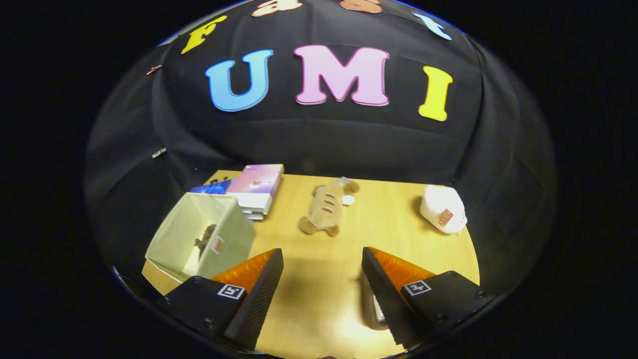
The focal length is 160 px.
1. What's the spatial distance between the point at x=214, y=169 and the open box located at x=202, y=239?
My estimate is 24.3 inches.
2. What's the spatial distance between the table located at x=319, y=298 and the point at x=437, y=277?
My estimate is 13.3 inches.
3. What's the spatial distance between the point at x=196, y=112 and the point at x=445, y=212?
My estimate is 45.3 inches.
